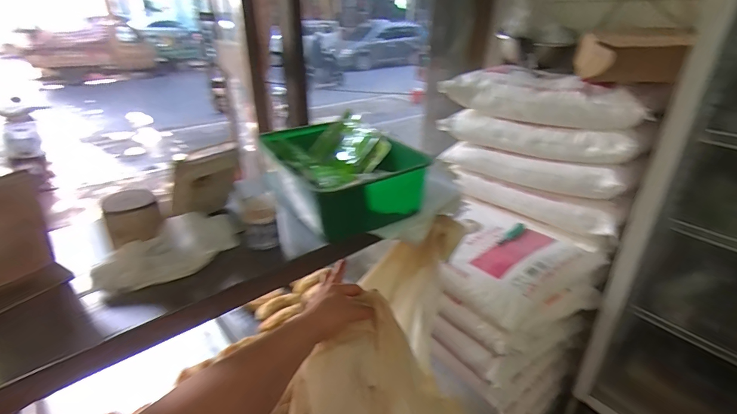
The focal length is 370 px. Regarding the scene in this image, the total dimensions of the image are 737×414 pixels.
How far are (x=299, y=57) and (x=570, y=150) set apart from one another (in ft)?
3.070

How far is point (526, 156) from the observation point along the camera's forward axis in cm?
132.7

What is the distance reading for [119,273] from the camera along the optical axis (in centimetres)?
46.5

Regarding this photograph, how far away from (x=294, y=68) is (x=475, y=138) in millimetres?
745

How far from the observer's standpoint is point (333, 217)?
0.543m

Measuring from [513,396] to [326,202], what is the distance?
1030 mm

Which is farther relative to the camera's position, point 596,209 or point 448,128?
point 448,128

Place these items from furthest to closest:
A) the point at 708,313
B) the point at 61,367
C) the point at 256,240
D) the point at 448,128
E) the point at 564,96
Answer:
the point at 448,128
the point at 564,96
the point at 708,313
the point at 256,240
the point at 61,367

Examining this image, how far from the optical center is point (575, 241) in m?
1.263

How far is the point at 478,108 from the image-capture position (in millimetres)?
1433

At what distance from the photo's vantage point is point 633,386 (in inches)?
44.42

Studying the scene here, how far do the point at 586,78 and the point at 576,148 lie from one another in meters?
0.210

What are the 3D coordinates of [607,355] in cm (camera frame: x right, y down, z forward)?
(74.5, 46.2, 116.1)

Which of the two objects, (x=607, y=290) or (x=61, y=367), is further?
(x=607, y=290)

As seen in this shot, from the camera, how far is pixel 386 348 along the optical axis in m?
0.561

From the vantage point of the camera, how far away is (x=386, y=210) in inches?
22.35

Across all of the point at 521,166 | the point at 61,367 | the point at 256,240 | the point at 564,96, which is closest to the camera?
the point at 61,367

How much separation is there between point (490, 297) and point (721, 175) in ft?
2.067

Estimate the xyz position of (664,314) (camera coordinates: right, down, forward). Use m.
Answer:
(0.841, 0.304, 1.058)

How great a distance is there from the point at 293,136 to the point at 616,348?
1.144 metres

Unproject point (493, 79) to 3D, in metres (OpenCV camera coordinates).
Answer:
(0.469, -0.480, 1.397)

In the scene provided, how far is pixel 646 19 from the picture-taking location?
1243 millimetres

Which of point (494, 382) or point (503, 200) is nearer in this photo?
point (494, 382)
